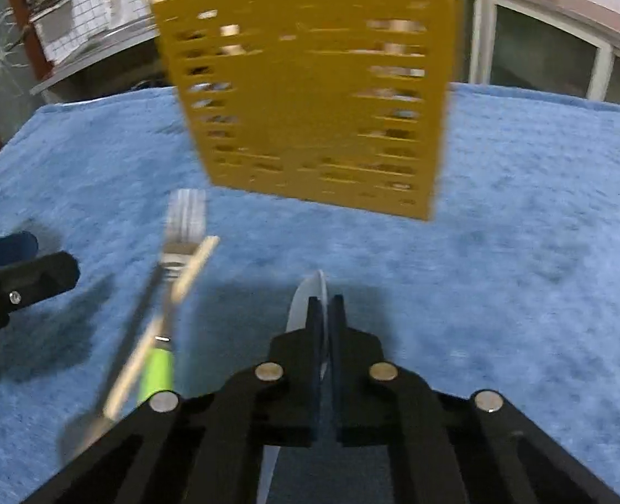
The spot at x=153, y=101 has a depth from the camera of 34.7cm.
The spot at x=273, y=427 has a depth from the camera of 6.9cm.
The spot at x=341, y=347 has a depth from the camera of 9.4cm.
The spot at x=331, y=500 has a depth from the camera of 10.8cm.
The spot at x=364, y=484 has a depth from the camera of 11.1cm.
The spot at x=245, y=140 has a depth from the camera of 19.0cm.
